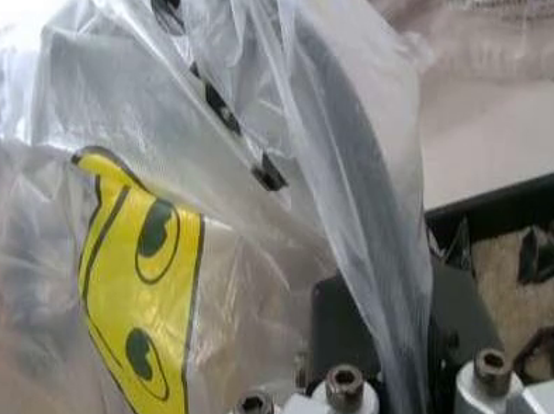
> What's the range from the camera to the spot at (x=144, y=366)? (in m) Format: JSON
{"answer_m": 0.158}
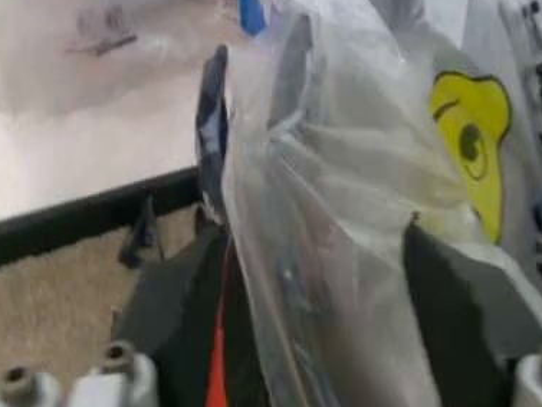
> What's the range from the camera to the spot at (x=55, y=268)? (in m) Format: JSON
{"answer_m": 0.537}
